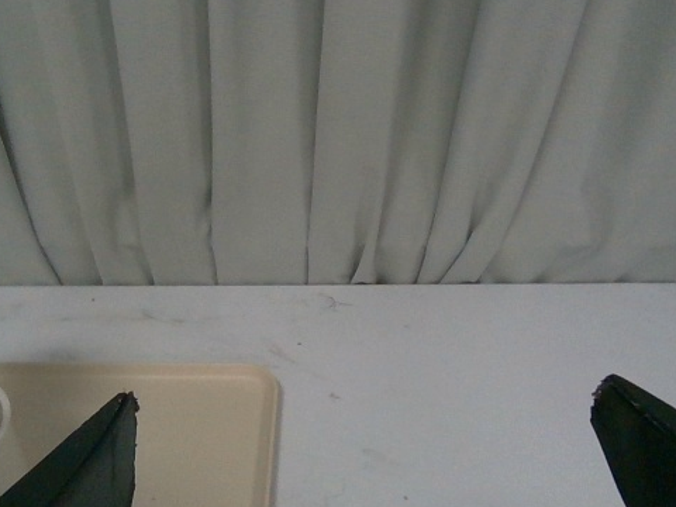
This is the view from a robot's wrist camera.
Question: How far does the camera sit from point (288,21)? A rough figure will do.
Answer: 459mm

Question: Estimate the distance from the camera to point (169,326). A rough figure will do.
Answer: 553mm

Question: Does point (402,76) fall at a range of less than 300mm from the camera? Write 1 for yes and 0 for no.
Answer: 0

Question: Estimate the camera's range to point (433,447). A rough figure will do.
Answer: 431mm

Question: Which is closer to the camera if you compare point (249,348) and point (162,47)?
Answer: point (162,47)

Question: How much distance separates the camera from point (642,89)? A rough figure will do.
Answer: 513mm

